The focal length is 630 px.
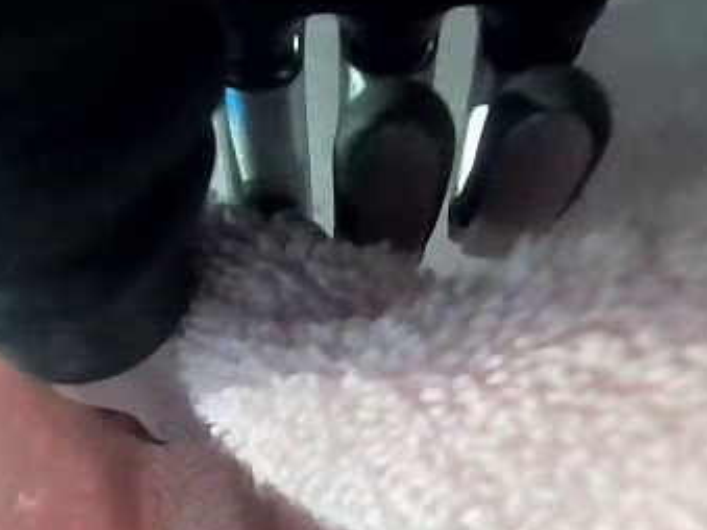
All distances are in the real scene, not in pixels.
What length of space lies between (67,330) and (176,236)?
2.2 centimetres

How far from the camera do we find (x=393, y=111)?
11.9 cm

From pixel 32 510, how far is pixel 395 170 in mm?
90

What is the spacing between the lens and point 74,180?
6.9cm

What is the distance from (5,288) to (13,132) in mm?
27

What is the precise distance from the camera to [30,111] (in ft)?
0.20

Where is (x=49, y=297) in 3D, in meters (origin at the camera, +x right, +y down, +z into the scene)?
(-0.042, 0.004, 0.083)

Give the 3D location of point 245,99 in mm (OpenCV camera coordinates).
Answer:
(-20, -30, 120)

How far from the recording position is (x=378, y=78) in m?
0.12

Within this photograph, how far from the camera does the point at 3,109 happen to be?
0.195 feet

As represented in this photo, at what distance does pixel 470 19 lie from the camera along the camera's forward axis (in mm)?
126

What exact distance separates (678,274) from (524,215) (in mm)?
28

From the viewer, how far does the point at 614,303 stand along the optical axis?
120 mm

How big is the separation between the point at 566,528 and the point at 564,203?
0.189ft

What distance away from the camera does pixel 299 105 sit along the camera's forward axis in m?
0.12

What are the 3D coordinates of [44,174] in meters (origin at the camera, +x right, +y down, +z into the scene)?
(-0.033, -0.010, 0.066)

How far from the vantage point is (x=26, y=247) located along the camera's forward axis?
73 millimetres
